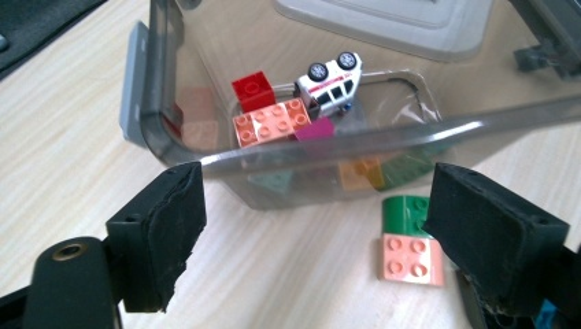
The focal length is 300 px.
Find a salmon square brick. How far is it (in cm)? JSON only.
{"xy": [410, 259], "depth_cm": 21.1}
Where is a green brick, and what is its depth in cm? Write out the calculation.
Pixel: (404, 209)
Edge pixels: (406, 195), (406, 235)
Apparent size = 235 - 195 = 40 px
Physical size ≈ 3.0 cm
Distance = focal length × physical size / apparent size = 300 × 3.0 / 40 = 22.5 cm
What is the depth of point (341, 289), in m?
0.223
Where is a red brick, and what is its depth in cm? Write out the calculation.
Pixel: (254, 89)
Edge pixels: (238, 98), (270, 86)
Apparent size = √((270 - 238)² + (98 - 86)²) = 34 px
Physical size ≈ 3.2 cm
Distance = focal length × physical size / apparent size = 300 × 3.2 / 34 = 28.2 cm
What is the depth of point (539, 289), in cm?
6.7
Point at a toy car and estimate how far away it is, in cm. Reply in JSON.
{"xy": [330, 81], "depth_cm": 25.2}
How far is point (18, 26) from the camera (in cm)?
130.1
